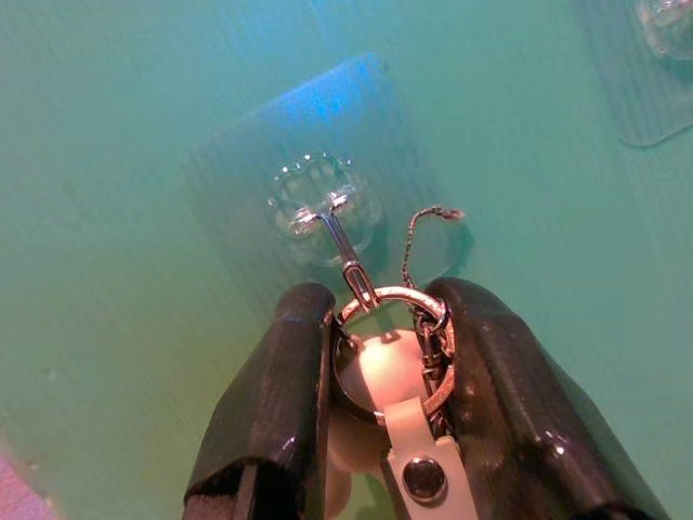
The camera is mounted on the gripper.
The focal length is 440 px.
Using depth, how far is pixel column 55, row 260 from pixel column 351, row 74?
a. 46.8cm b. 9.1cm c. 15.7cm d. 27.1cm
b
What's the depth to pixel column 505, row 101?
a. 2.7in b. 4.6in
b
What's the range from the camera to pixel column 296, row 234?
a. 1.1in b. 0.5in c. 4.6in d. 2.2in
c
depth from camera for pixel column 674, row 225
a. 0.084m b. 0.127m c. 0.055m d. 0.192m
b
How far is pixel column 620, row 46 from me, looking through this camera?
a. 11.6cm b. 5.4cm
a
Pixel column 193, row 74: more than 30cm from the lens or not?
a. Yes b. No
b
